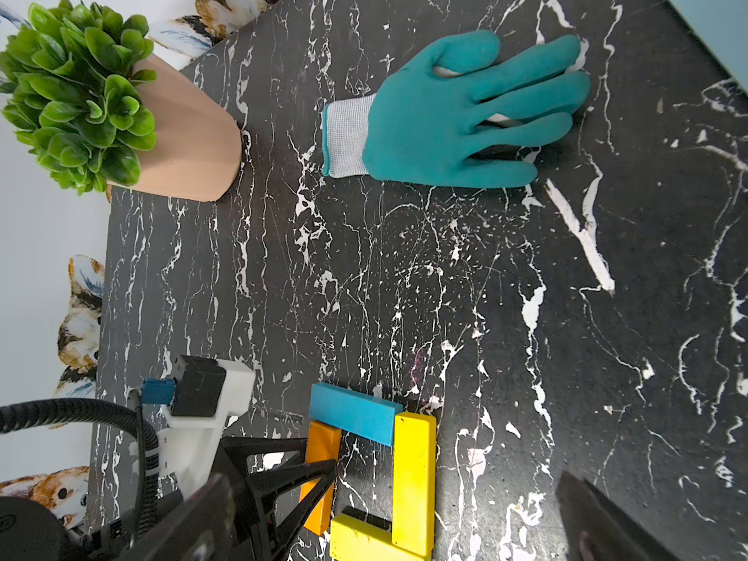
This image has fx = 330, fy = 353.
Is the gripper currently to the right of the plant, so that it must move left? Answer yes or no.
Yes.
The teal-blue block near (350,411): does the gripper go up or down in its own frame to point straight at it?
It's down in the gripper's frame.
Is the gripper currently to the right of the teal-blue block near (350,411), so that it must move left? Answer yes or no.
Yes.
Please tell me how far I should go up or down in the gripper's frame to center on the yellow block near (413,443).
It's 4.6 in down in the gripper's frame.
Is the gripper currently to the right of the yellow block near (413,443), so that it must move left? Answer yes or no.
No.
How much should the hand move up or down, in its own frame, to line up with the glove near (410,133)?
For the arm to point straight at the glove near (410,133), its up/down shift in the tool frame is 3.2 in up.
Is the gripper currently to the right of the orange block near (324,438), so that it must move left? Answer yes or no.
Yes.
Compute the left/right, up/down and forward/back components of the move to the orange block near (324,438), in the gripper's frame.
Go 2.7 in left, 5.8 in down and 6.0 in forward.
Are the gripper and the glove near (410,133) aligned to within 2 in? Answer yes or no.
No.
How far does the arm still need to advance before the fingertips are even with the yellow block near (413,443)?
It's 4.7 in.
